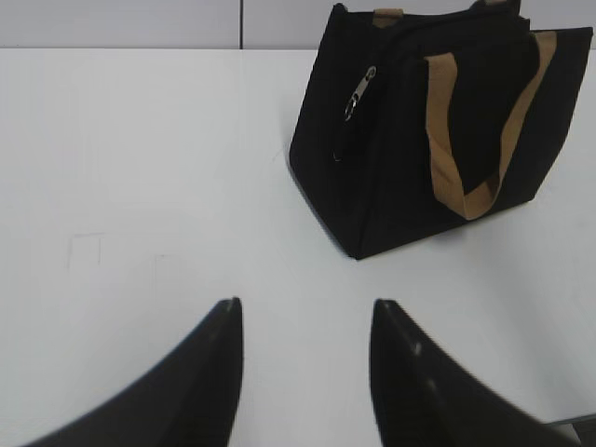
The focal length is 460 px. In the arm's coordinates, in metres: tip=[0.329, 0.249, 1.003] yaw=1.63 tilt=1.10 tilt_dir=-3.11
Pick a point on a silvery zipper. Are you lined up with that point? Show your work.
Silvery zipper: pixel (360, 93)
Spot straight below the gripper: below the picture
Error right in the picture: about 0.046 m
Error up in the picture: about 0.243 m
Picture right, in the arm's axes = (cos(yaw), sin(yaw)) = (cos(1.63), sin(1.63)) = (-0.059, 0.998)
Picture up, in the arm's axes = (-sin(yaw), cos(yaw)) = (-0.998, -0.059)
Move = error right * picture right + error up * picture up = 0.046 * (-0.059, 0.998) + 0.243 * (-0.998, -0.059) = (-0.245, 0.032) m
Target = tip + move = (0.329, 0.249) + (-0.245, 0.032) = (0.084, 0.281) m
Length of the move = sqrt((-0.245)^2 + 0.032^2) = 0.247 m
Lined up (within 0.02 m)? 0.247 >= 0.02, so no
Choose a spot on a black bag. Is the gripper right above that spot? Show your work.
Black bag: pixel (410, 140)
Spot straight below the gripper: below the picture
Error right in the picture: about 0.084 m
Error up in the picture: about 0.211 m
Picture right, in the arm's axes = (cos(yaw), sin(yaw)) = (cos(1.63), sin(1.63)) = (-0.059, 0.998)
Picture up, in the arm's axes = (-sin(yaw), cos(yaw)) = (-0.998, -0.059)
Move = error right * picture right + error up * picture up = 0.084 * (-0.059, 0.998) + 0.211 * (-0.998, -0.059) = (-0.216, 0.071) m
Target = tip + move = (0.329, 0.249) + (-0.216, 0.071) = (0.113, 0.320) m
Length of the move = sqrt((-0.216)^2 + 0.071^2) = 0.227 m
Lined up (within 0.02 m)? 0.227 >= 0.02, so no
